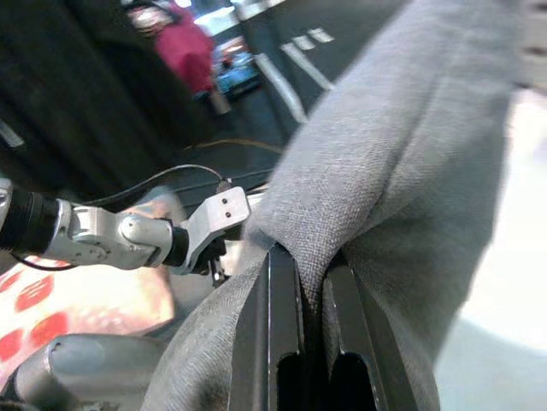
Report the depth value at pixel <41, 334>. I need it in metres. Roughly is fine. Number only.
0.65
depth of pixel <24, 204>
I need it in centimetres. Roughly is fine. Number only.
31
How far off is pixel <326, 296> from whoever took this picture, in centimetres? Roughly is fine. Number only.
8
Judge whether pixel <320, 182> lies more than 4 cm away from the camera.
yes
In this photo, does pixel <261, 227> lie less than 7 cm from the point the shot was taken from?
no
